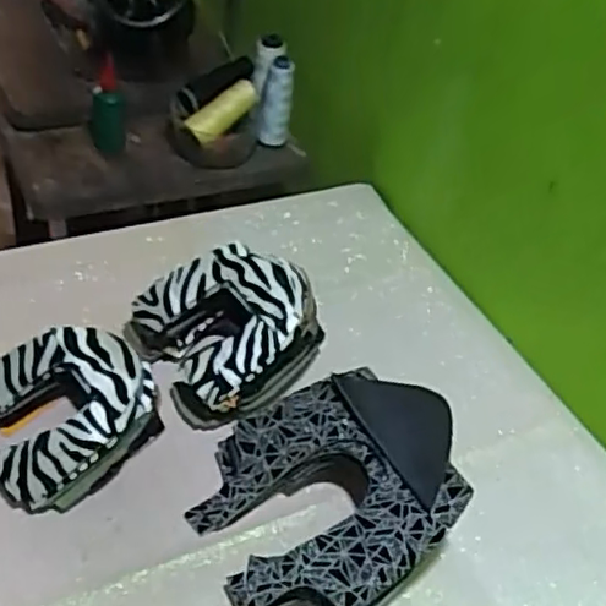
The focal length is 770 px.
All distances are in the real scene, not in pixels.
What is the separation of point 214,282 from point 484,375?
0.295 meters

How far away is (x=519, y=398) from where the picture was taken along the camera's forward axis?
810mm

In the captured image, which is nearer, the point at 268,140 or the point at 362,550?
the point at 362,550

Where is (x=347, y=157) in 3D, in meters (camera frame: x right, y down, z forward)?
(0.055, -0.193, 1.120)

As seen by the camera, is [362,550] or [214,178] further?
[214,178]

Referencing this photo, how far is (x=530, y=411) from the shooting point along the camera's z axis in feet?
2.620

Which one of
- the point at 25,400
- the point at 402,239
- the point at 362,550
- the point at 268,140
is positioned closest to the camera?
the point at 362,550

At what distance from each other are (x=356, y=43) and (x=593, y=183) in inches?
15.59

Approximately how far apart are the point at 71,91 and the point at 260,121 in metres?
0.262

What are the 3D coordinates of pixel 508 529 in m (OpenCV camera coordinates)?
(0.183, 0.206, 0.690)

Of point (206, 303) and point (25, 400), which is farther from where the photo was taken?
point (206, 303)

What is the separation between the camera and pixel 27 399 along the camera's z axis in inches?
26.73

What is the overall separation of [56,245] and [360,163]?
1.480ft

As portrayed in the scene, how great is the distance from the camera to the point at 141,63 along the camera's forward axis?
126.6 cm

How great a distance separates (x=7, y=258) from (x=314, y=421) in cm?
40.5

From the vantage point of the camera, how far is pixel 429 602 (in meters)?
0.614

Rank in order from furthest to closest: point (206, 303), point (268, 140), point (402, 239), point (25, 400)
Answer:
point (268, 140) → point (402, 239) → point (206, 303) → point (25, 400)

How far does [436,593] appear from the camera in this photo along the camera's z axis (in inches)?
24.45

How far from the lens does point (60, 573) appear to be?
1.913ft

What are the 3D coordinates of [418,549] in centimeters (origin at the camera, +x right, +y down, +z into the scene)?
(8.7, 19.0, 58.0)

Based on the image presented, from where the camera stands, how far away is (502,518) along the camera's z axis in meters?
0.697

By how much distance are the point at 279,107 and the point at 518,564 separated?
2.214 ft

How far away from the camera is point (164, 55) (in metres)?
1.248
